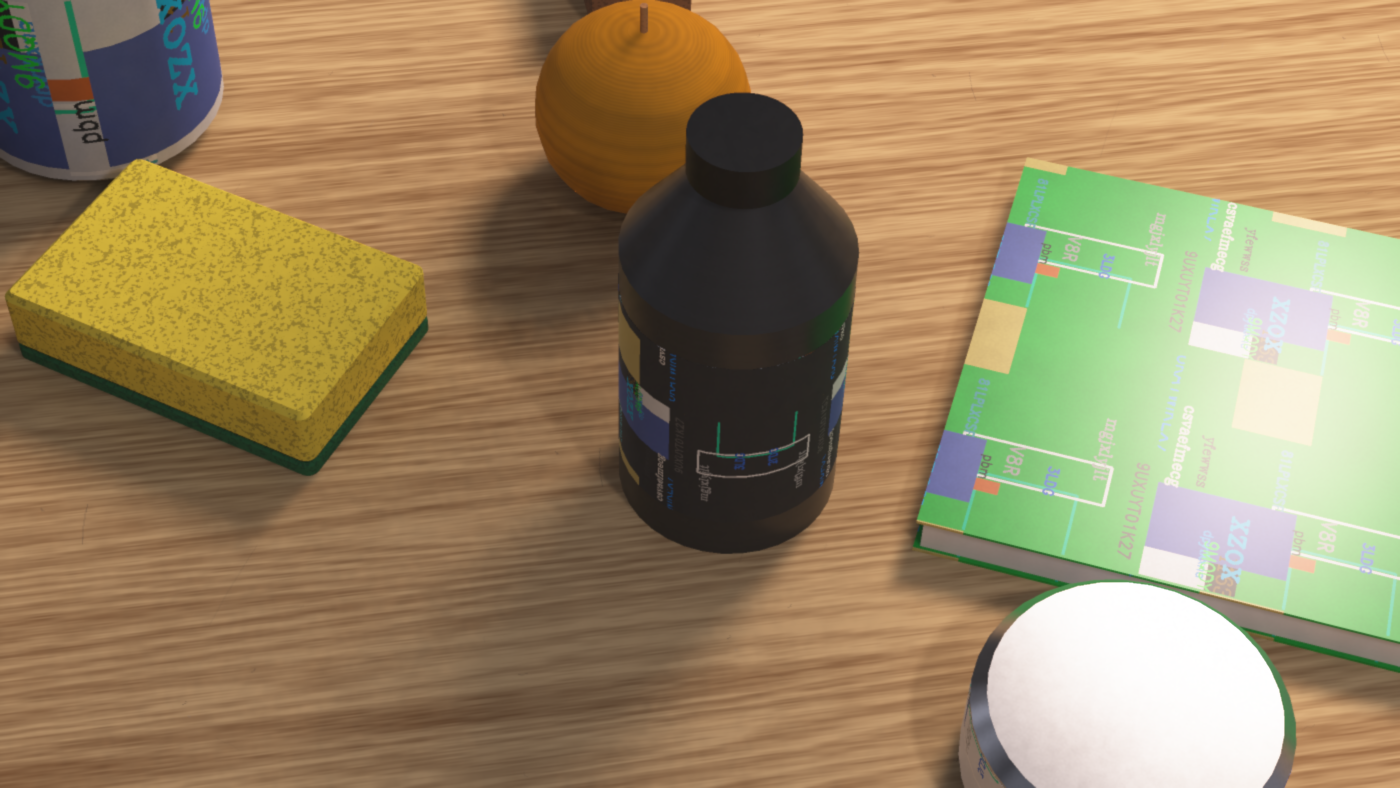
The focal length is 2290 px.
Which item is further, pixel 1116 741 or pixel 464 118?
pixel 464 118

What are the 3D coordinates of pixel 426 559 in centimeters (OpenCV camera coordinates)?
(-7.9, 4.8, 66.3)

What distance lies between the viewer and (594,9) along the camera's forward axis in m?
0.809

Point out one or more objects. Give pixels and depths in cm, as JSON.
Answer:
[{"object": "sponge", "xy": [221, 315], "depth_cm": 68.4}]

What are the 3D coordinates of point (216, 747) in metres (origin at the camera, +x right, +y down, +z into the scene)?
(-0.131, 0.096, 0.620)

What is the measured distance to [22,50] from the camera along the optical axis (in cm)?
71.1

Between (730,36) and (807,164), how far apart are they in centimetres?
7.0

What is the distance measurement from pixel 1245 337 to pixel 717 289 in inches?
7.94

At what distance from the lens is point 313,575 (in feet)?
2.158

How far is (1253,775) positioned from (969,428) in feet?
0.479

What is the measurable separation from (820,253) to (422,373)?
164mm

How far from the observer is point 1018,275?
0.724 metres

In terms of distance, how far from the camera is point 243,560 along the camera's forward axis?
661 mm

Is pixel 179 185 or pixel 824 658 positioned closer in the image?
pixel 824 658

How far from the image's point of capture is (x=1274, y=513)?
2.177ft

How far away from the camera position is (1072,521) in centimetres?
66.0

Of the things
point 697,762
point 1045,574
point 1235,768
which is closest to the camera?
point 1235,768

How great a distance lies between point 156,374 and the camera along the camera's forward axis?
0.678 metres
